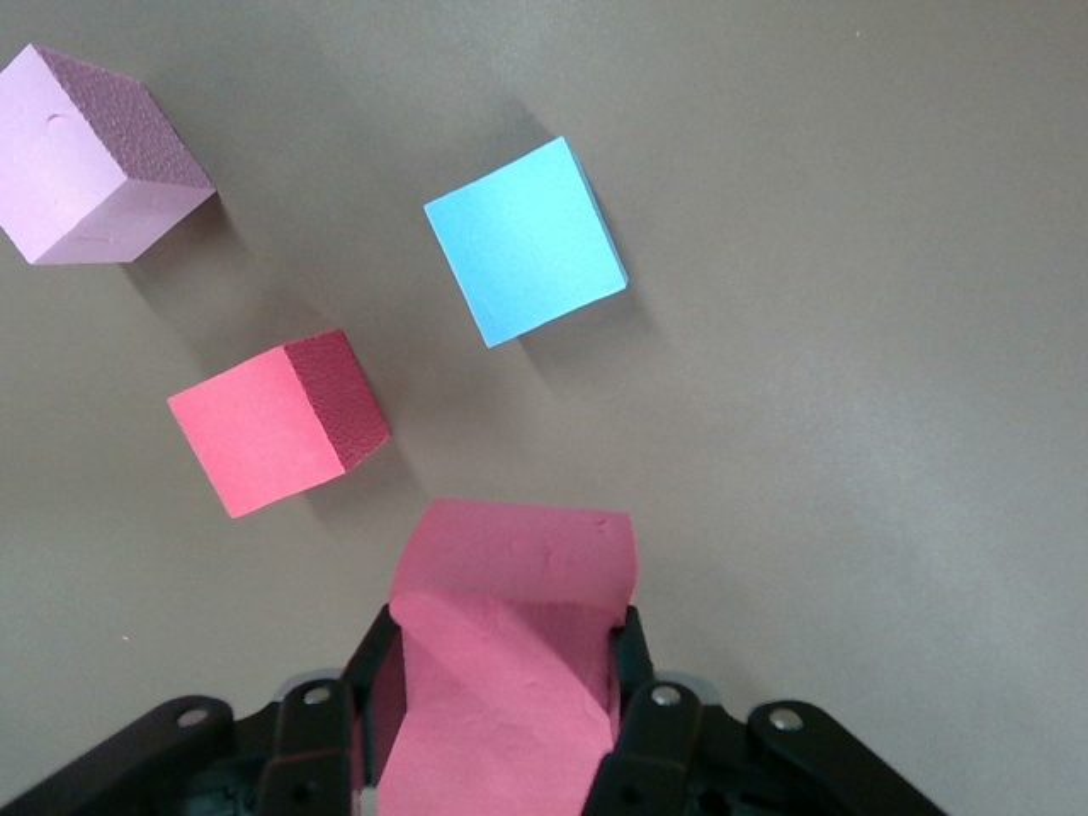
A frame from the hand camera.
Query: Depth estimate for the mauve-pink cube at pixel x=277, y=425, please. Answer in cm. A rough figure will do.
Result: Approximately 28 cm.
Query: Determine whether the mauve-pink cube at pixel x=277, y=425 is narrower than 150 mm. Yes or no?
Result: Yes.
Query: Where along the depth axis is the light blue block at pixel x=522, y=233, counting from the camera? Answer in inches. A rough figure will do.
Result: Approximately 10 in.
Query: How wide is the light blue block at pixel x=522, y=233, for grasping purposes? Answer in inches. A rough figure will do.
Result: Approximately 2 in.
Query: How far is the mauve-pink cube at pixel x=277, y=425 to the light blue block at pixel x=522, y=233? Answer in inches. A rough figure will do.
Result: Approximately 5 in.
